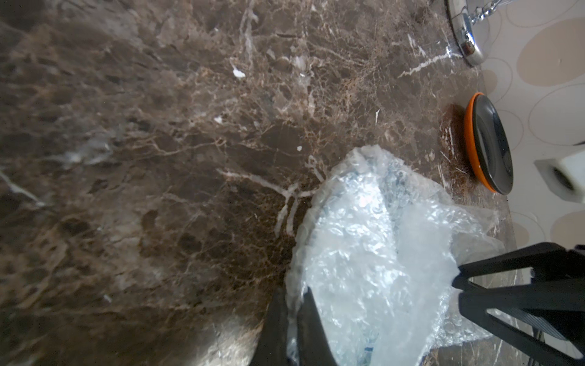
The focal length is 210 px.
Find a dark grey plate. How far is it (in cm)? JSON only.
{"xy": [493, 149], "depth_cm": 34.5}
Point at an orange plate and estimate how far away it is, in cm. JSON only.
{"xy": [469, 143], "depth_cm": 29.2}
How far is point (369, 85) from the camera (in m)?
0.195
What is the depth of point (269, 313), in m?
0.076
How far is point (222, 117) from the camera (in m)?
0.114
